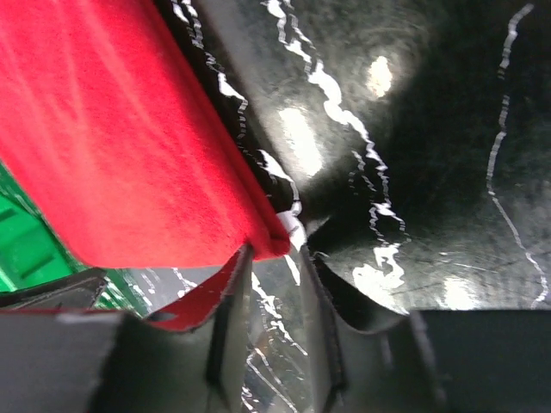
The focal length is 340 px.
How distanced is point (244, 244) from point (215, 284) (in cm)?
4.6

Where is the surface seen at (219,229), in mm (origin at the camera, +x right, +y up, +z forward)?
(-26, -8, 149)

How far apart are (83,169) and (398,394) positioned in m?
0.200

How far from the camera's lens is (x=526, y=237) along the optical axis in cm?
9.4

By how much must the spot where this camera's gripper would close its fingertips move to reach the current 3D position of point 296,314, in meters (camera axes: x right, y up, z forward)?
(0.011, -0.038, 0.037)

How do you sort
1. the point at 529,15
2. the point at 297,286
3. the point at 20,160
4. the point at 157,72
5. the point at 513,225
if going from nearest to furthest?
the point at 529,15 → the point at 513,225 → the point at 157,72 → the point at 297,286 → the point at 20,160

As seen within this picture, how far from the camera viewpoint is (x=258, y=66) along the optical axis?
112 millimetres

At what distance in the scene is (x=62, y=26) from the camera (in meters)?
0.131

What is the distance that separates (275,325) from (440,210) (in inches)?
5.34

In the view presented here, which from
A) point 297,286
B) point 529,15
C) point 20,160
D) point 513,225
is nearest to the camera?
point 529,15

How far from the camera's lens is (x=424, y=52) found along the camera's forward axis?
83mm

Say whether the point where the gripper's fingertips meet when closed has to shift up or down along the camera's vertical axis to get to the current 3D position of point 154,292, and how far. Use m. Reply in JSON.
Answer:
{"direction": "down", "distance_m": 0.056}

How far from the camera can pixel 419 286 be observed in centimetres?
12.5

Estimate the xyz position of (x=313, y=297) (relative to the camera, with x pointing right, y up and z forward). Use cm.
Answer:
(1.0, -2.5, 9.6)

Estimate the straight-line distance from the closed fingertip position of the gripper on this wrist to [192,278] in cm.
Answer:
11.1

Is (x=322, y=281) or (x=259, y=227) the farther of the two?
(x=259, y=227)

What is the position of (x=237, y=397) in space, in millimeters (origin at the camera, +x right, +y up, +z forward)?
(-12, -56, 100)

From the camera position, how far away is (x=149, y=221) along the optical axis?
0.182 m

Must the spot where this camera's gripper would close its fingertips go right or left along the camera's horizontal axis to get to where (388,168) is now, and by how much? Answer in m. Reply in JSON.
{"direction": "right", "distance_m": 0.036}

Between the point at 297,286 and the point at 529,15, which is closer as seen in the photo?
the point at 529,15

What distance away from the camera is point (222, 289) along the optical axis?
9.5 cm

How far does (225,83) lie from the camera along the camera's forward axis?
0.407ft

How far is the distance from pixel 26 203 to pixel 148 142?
0.341m

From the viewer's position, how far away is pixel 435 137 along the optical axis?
0.093 meters

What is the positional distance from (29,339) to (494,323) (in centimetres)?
4.6

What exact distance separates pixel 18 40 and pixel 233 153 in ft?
0.379

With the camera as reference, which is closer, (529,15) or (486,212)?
(529,15)
